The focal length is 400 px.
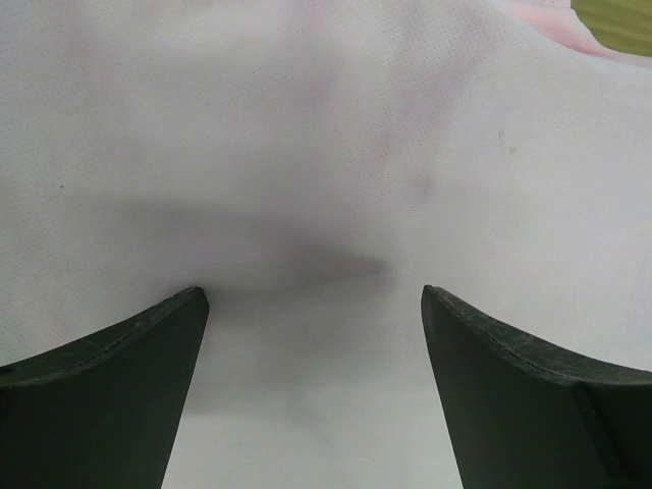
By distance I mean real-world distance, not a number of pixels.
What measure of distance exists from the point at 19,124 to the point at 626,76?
234 millimetres

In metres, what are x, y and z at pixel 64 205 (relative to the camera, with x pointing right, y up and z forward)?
(-0.091, 0.015, 0.136)

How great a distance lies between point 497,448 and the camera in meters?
0.085

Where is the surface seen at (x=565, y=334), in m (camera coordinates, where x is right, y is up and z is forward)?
(0.118, -0.042, 0.197)

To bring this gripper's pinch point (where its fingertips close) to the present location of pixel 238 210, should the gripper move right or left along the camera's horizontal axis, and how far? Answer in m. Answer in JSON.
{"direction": "left", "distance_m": 0.028}

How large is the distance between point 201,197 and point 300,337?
0.227 feet

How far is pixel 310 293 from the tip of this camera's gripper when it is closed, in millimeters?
13

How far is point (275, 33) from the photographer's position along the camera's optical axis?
13.7 cm

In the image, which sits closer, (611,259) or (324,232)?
(324,232)

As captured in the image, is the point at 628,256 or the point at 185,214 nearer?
the point at 185,214

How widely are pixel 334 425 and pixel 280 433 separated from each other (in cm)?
2.5

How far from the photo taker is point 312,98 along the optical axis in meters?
0.144

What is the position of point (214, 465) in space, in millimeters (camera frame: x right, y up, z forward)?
(-50, -94, 173)

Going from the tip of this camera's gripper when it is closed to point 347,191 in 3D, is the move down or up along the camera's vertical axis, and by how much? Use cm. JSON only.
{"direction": "up", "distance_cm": 3.9}

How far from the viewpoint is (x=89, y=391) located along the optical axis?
0.254 feet

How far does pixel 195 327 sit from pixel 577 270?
0.174m

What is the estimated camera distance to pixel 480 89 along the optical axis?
0.157 meters

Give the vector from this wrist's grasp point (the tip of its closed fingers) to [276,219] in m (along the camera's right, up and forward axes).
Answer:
(-0.014, 0.028, 0.003)

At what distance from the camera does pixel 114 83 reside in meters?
0.130

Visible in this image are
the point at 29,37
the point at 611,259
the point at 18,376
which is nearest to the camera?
the point at 18,376

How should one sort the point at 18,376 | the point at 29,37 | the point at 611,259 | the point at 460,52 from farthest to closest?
the point at 611,259 → the point at 460,52 → the point at 29,37 → the point at 18,376

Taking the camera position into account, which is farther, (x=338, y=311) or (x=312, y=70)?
(x=338, y=311)

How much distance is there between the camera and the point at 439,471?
20.1cm

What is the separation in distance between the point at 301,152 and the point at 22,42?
9.3 cm

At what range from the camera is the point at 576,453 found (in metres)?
0.061

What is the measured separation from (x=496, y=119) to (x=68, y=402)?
0.167 metres

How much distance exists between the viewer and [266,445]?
0.577 feet
